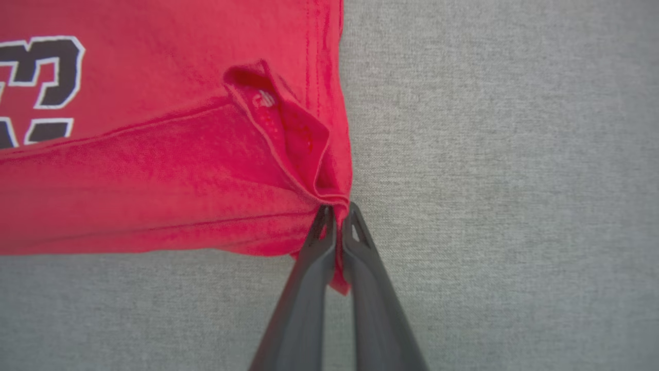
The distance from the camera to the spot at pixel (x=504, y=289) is 114 mm.
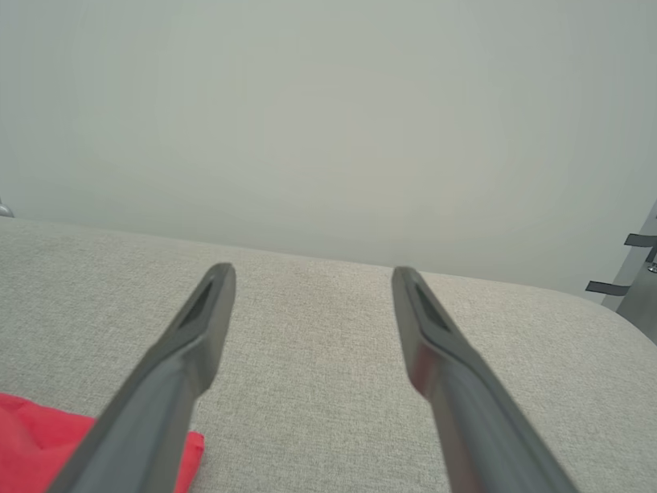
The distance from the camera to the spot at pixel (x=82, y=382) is 255 mm.
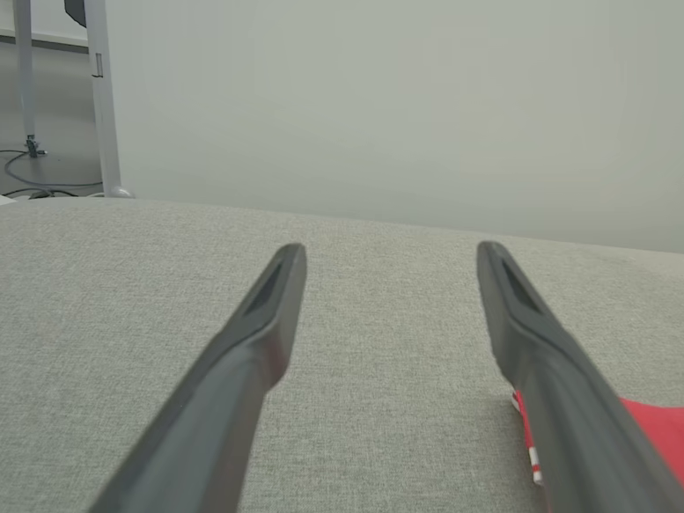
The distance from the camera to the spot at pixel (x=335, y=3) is 535 mm.
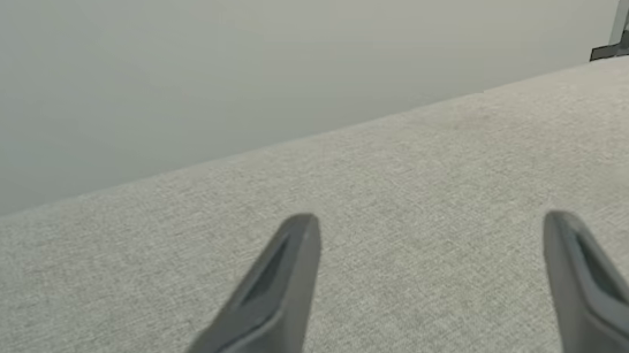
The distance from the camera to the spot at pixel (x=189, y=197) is 263 mm.
